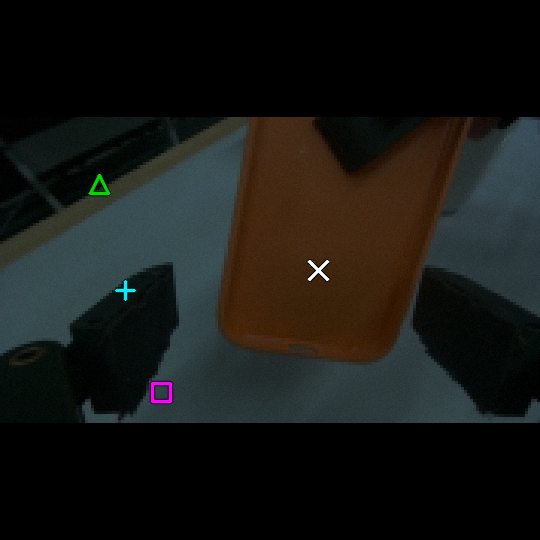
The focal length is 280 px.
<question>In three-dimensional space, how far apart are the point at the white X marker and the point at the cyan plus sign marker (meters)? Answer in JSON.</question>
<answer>{"answer_m": 0.073}</answer>
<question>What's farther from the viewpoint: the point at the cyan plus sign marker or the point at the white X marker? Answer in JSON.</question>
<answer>{"answer": "point at the white X marker"}</answer>
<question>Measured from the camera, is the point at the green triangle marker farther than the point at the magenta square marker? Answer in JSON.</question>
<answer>{"answer": true}</answer>
